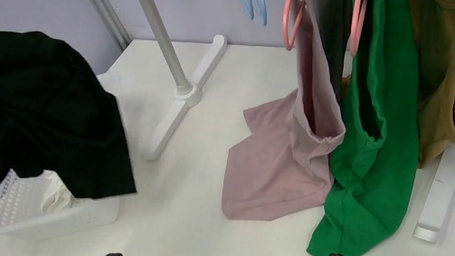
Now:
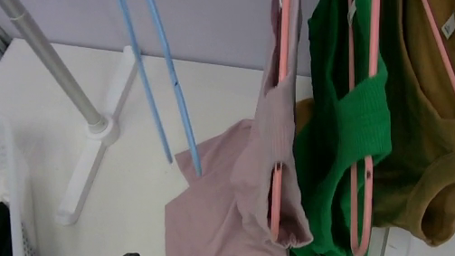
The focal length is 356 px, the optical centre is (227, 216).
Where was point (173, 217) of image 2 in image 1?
[234, 158]
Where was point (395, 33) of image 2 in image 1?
out of view
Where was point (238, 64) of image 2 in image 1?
hidden
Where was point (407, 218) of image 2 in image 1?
[442, 121]
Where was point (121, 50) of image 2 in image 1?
[212, 40]
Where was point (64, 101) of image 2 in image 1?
[162, 78]
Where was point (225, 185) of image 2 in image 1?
[283, 134]
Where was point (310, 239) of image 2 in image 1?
[343, 130]
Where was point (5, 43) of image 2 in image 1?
[127, 43]
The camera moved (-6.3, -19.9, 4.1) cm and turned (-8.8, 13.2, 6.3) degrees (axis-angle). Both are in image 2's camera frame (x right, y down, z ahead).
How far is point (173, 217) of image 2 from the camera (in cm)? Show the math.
In image 1: (234, 158)
Lens distortion: small
With the camera's turn undone = (234, 158) rotated by (8.8, -13.2, -6.3) degrees = (139, 102)
Parallax in y = 102 - 217 = -115 px
Pixels from centre = 102 - 216 = -114 px
Depth = (focal length * move down - pixels from centre * move ahead) / parallax = (356 * (-19.9) - (-114) * 4.1) / (-115) = (-7084.4 - (-467.4)) / (-115) = -6617 / (-115) = 57.5 cm
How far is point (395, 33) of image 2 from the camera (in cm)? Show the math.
In image 1: out of view, so can't triangulate
Depth by eye ~ 31.7 cm
